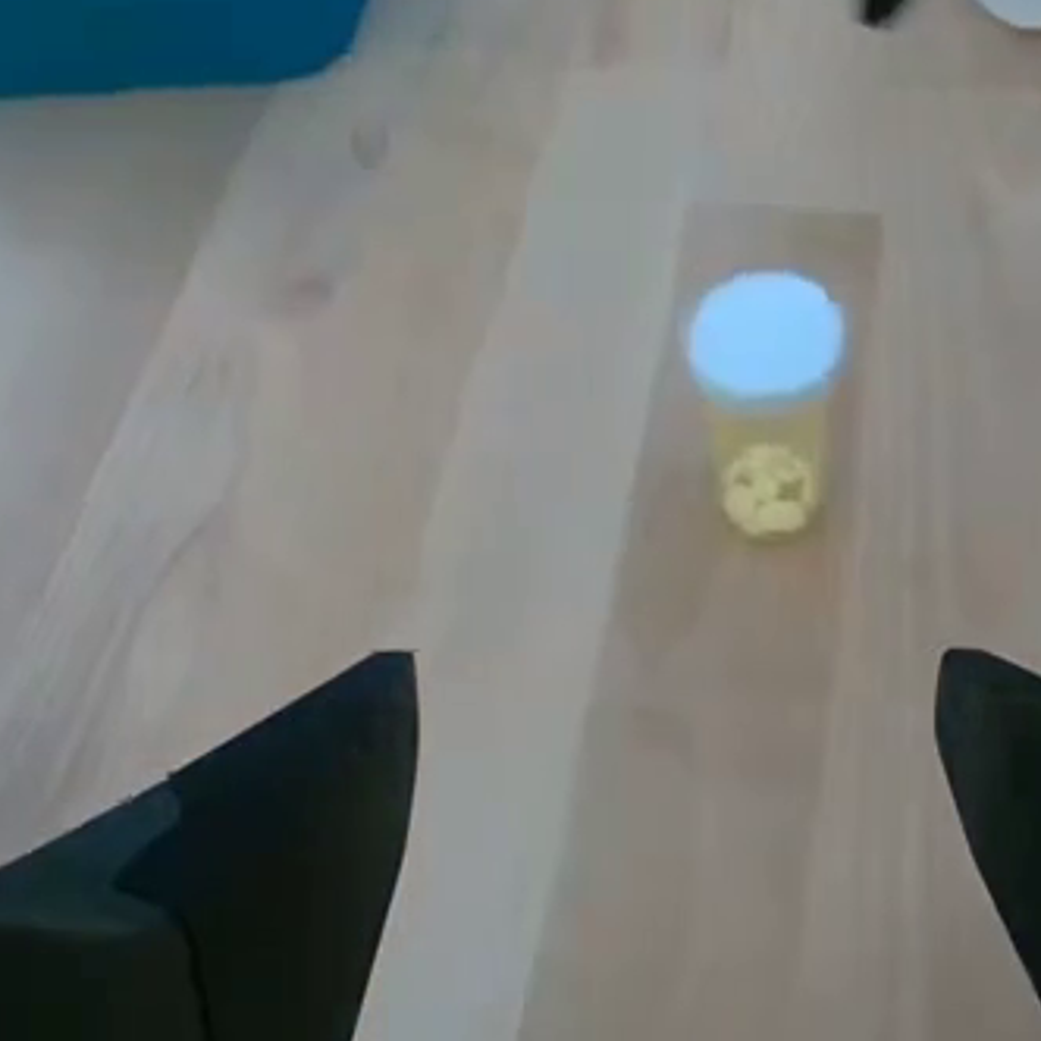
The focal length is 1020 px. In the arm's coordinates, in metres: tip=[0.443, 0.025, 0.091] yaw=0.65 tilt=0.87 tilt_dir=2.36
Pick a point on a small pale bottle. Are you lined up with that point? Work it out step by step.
Small pale bottle: pixel (769, 399)
Where the gripper would land if it went straight down: (727, 869)
Offset right in the image ≈ 0.014 m
Offset up in the image ≈ 0.063 m
Image right, in the arm's axes = (cos(yaw), sin(yaw)) = (cos(0.65), sin(0.65)) = (0.796, 0.605)
Image up, in the arm's axes = (-sin(yaw), cos(yaw)) = (-0.605, 0.796)
Move = offset right × image right + offset up × image up = 0.014 × (0.796, 0.605) + 0.063 × (-0.605, 0.796) = (-0.027, 0.059) m
Goal = tip + move = (0.443, 0.025) + (-0.027, 0.059) = (0.416, 0.084) m
Distance to move = √((-0.027)² + 0.059²) = 0.065 m
Lined up (within 0.02 m)? 0.065 ≥ 0.02, so no
